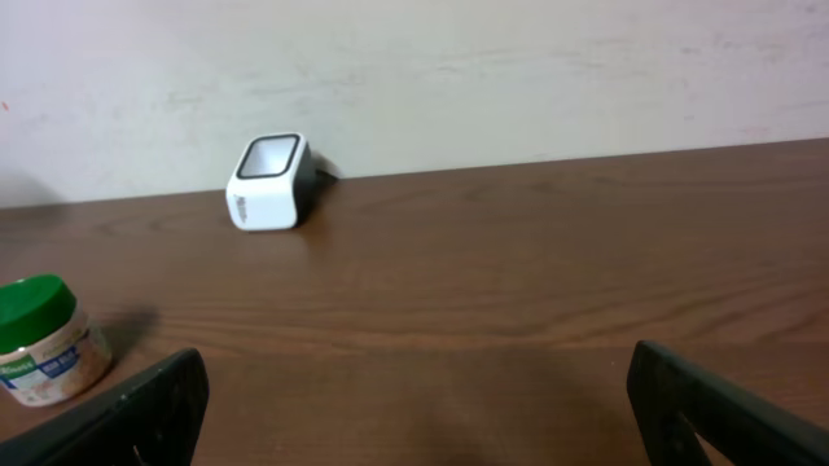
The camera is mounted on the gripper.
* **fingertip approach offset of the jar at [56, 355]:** 16.6 cm
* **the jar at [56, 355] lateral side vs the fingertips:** Left
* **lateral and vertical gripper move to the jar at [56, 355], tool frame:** 26.0 cm left / 13.8 cm down
